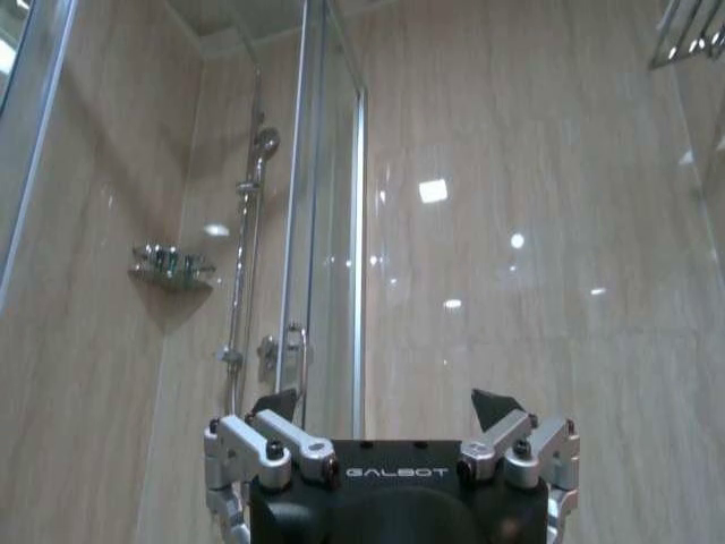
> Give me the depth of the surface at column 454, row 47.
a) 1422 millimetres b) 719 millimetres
a)
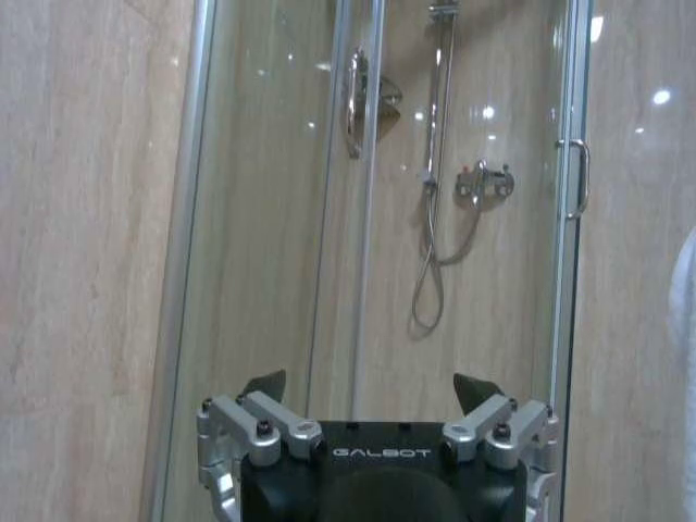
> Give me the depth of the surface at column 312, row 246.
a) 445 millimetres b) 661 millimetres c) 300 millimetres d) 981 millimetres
b)
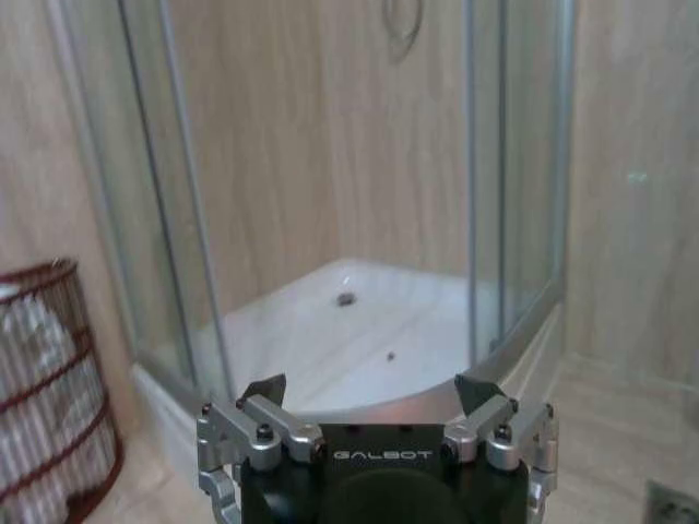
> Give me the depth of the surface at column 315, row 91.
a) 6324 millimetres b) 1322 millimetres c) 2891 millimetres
b)
